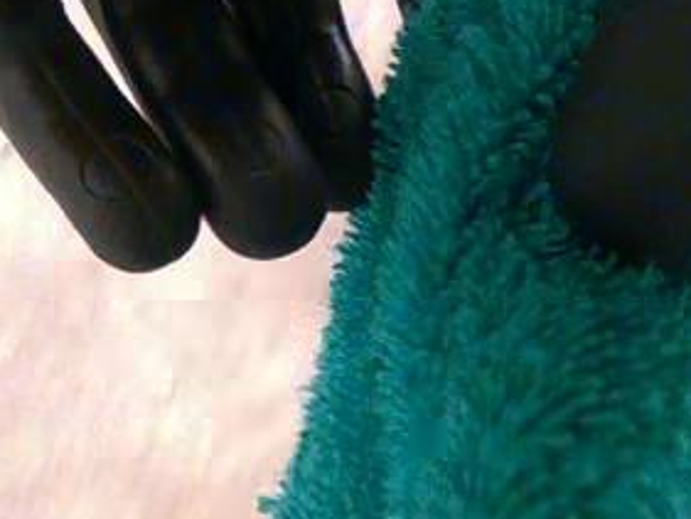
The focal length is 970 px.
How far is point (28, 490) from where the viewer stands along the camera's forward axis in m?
0.537

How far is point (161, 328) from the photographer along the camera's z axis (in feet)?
1.867

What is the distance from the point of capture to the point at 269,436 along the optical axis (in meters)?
0.579

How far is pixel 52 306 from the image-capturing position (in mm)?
552

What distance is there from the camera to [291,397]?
58.5cm

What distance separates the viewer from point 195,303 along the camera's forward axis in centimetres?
57.7

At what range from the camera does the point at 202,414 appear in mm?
570

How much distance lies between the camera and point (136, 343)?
22.20 inches

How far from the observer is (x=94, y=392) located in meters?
0.554
